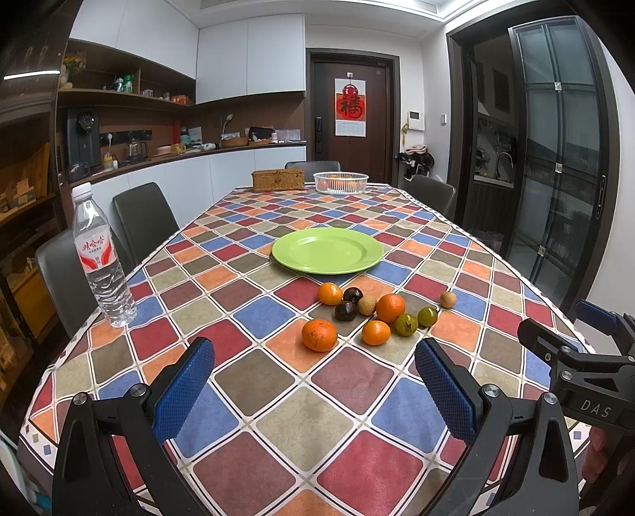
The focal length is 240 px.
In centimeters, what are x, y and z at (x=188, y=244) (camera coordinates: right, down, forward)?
(-32.7, -6.6, 57.2)

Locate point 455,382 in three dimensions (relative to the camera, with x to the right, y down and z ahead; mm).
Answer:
(51, 41, 71)

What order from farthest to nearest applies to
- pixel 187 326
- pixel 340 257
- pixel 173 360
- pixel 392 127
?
1. pixel 392 127
2. pixel 340 257
3. pixel 187 326
4. pixel 173 360

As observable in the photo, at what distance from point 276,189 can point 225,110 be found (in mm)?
1602

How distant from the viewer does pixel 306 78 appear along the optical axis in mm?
1655

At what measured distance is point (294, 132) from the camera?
2071 millimetres

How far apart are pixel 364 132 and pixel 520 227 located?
73.06 inches

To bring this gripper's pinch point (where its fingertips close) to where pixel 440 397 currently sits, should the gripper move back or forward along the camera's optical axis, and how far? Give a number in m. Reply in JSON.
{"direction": "back", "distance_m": 0.053}

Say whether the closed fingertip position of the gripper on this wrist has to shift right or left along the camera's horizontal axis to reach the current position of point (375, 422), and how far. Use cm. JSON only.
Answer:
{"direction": "right", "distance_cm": 5.6}

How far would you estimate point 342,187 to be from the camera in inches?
39.86

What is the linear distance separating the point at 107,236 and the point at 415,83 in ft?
9.351

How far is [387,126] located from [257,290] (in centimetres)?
262.2

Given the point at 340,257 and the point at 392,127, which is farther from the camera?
the point at 392,127

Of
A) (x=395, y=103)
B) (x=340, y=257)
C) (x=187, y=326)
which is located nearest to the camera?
(x=187, y=326)

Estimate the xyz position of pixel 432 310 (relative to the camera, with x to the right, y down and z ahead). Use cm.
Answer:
(15.7, 5.4, 29.7)

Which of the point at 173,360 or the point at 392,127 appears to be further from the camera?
the point at 392,127

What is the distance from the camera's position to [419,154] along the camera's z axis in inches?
79.53

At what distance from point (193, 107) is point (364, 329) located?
247.6 cm

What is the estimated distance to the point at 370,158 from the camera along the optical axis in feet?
8.034

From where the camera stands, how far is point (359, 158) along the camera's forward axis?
2.449m

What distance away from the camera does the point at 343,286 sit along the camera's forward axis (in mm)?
392

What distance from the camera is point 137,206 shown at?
922mm

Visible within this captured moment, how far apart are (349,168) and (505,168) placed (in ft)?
6.704

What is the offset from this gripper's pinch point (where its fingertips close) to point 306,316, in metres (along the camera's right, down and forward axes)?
(-0.011, 0.028, 0.198)

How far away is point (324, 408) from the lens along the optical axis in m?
0.206

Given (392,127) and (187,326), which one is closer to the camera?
(187,326)

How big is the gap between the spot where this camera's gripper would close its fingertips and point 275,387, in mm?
136
